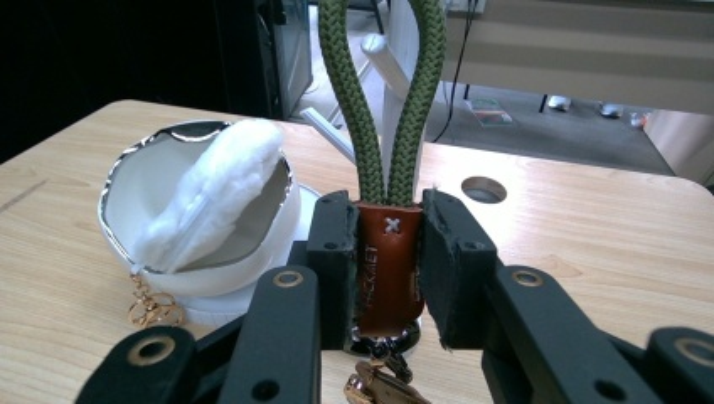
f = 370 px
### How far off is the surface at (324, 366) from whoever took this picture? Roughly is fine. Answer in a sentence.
The surface at (324, 366) appears at a camera distance of 10 inches.

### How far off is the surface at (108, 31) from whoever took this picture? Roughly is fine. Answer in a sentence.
The surface at (108, 31) appears at a camera distance of 44 inches.

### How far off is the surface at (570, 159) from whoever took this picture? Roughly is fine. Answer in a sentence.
The surface at (570, 159) appears at a camera distance of 65 inches.

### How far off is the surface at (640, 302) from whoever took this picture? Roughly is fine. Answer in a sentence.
The surface at (640, 302) appears at a camera distance of 12 inches.

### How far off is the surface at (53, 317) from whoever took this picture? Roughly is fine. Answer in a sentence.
The surface at (53, 317) appears at a camera distance of 11 inches.

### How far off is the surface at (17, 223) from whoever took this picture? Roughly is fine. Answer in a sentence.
The surface at (17, 223) appears at a camera distance of 14 inches.

